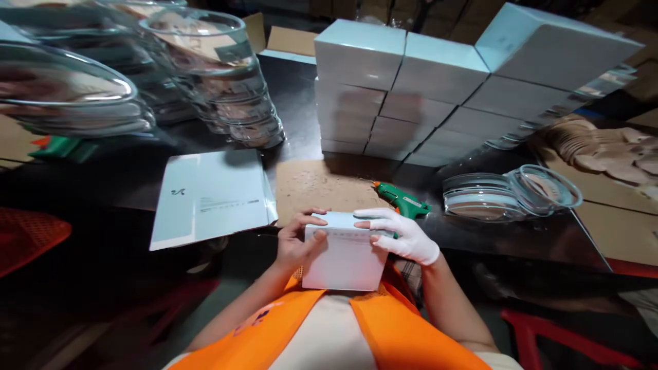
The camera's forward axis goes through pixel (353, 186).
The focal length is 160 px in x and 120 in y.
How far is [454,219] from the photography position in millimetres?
456

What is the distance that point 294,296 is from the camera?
0.279m

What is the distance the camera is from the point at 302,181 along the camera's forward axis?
45.7 cm

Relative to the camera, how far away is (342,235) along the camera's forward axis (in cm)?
25.2

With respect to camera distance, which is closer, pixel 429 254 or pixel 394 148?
pixel 429 254

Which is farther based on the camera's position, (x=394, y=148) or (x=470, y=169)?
(x=470, y=169)

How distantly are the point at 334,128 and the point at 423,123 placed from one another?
0.208 metres

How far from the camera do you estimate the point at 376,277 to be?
285 millimetres

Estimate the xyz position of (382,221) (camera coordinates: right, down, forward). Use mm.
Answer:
(45, 71, 251)

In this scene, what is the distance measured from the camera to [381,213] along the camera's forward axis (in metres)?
0.269

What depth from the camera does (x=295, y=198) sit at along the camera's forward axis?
429 mm

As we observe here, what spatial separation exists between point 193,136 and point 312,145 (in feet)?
1.266

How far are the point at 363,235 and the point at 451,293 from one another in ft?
0.656

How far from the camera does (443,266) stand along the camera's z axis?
27.1cm

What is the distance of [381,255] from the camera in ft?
0.877

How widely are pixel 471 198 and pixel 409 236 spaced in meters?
0.263

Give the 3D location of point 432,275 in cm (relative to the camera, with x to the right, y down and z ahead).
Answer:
(13.2, 19.6, 27.1)

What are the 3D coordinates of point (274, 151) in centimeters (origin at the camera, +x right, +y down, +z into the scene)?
(-25.2, -14.8, 52.0)

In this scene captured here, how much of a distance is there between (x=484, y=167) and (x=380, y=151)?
1.690 feet

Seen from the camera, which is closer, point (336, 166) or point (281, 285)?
point (281, 285)

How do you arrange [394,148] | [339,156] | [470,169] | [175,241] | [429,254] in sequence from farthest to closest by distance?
[470,169]
[339,156]
[394,148]
[175,241]
[429,254]

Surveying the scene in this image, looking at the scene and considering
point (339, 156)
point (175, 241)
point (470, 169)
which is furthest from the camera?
point (470, 169)

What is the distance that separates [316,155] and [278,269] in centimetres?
40.2
